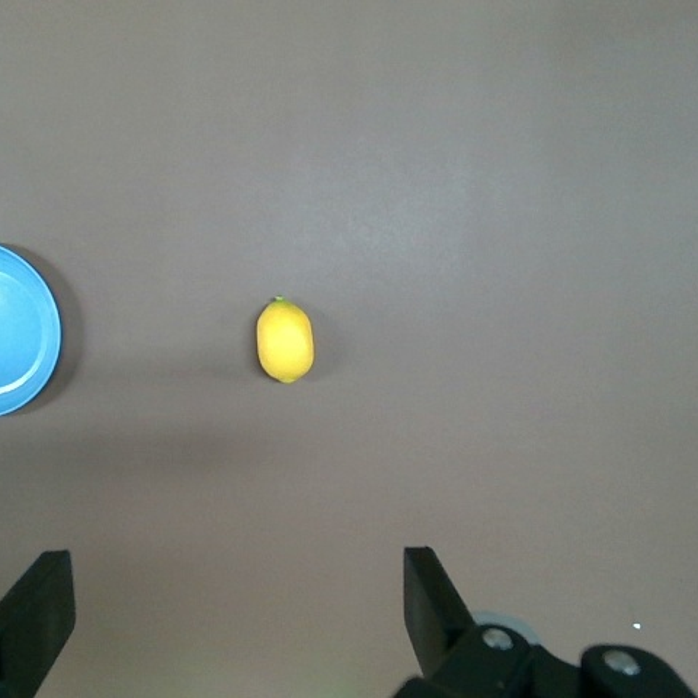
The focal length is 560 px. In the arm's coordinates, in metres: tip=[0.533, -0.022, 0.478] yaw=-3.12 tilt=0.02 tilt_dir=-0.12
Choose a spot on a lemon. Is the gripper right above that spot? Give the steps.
Lemon: at (284, 327)
Going straight down, the gripper lands at: (271, 362)
Offset right in the image ≈ 0.014 m
Offset up in the image ≈ 0.037 m
Image right, in the arm's axes = (cos(yaw), sin(yaw)) = (cos(-3.12), sin(-3.12)) = (-1.000, -0.022)
Image up, in the arm's axes = (-sin(yaw), cos(yaw)) = (0.022, -1.000)
Move = offset right * image right + offset up * image up = 0.014 * (-1.000, -0.022) + 0.037 * (0.022, -1.000) = (-0.013, -0.037) m
New position = tip + move = (0.533, -0.022) + (-0.013, -0.037) = (0.520, -0.059) m
Length of the move = sqrt((-0.013)^2 + (-0.037)^2) = 0.039 m
Lined up (within 0.02 m)? 0.039 >= 0.02, so no
